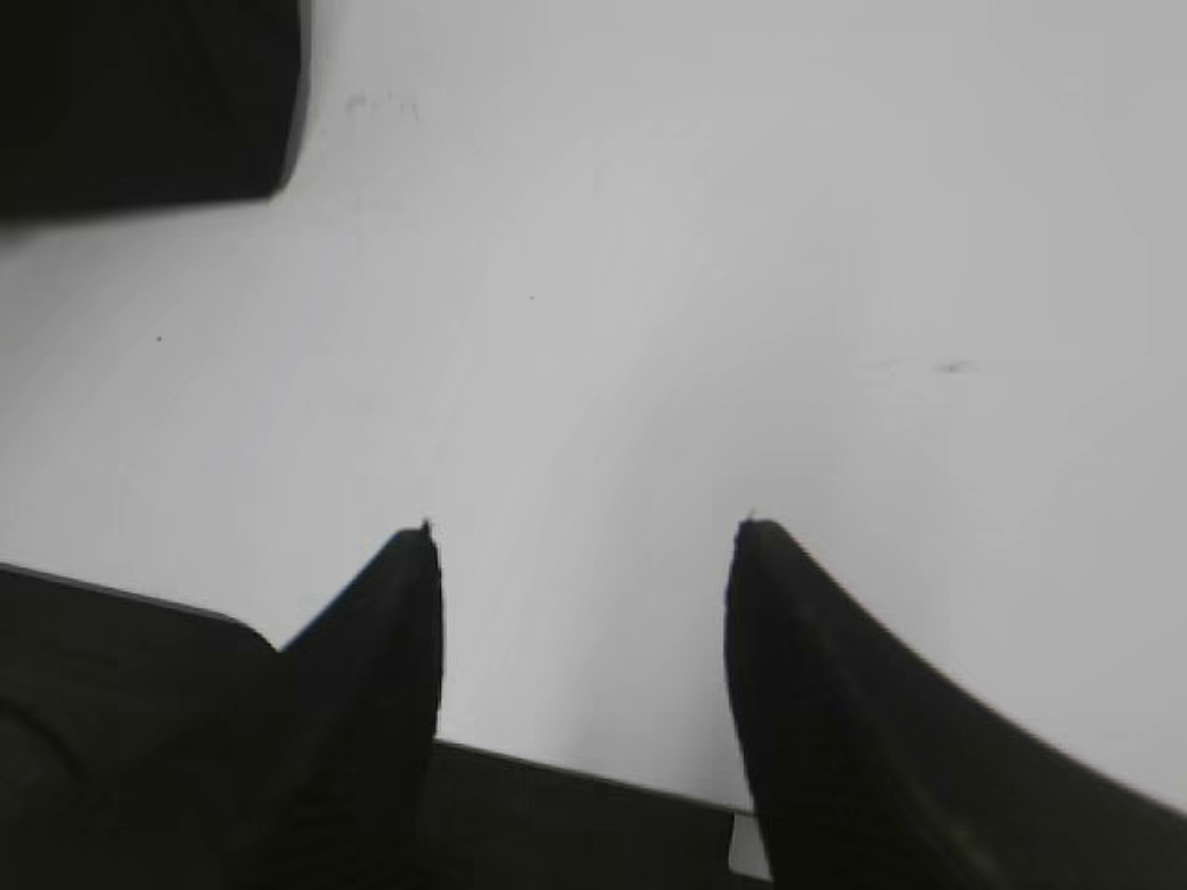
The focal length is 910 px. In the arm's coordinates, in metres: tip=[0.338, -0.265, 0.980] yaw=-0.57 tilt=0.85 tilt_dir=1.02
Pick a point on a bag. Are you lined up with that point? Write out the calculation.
Bag: pixel (141, 95)
Going straight down, the gripper lands at: (591, 739)
Offset right in the picture ≈ -0.166 m
Offset up in the picture ≈ 0.228 m
Picture right, in the arm's axes = (cos(yaw), sin(yaw)) = (cos(-0.57), sin(-0.57)) = (0.842, -0.540)
Picture up, in the arm's axes = (-sin(yaw), cos(yaw)) = (0.540, 0.842)
Move = offset right × picture right + offset up × picture up = -0.166 × (0.842, -0.540) + 0.228 × (0.540, 0.842) = (-0.017, 0.282) m
Target = tip + move = (0.338, -0.265) + (-0.017, 0.282) = (0.321, 0.017) m
Length of the move = √((-0.017)² + 0.282²) = 0.283 m
Lined up (within 0.02 m)? 0.283 ≥ 0.02, so no
